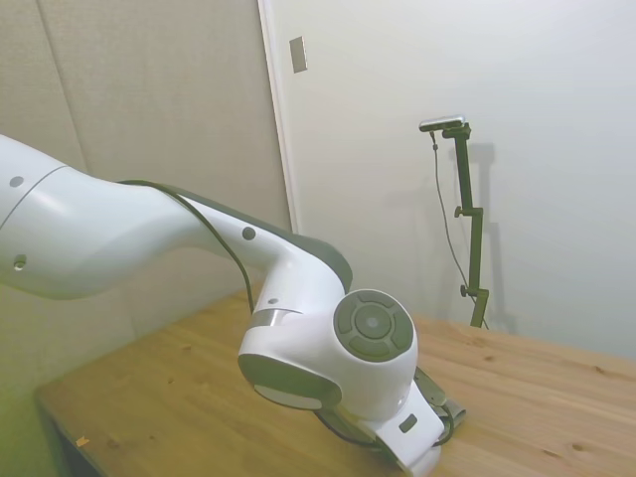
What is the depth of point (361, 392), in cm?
36.1
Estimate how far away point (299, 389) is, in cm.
35.8
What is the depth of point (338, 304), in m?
0.35
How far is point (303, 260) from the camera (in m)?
0.43
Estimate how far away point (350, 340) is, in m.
0.33
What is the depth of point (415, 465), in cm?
42.4
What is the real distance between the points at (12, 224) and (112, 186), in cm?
7.9
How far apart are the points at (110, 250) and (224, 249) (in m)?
0.13
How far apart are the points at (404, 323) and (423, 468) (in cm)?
20.5
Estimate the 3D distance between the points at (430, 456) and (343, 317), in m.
0.22
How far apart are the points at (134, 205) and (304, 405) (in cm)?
24.9
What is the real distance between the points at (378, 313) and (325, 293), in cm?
8.2
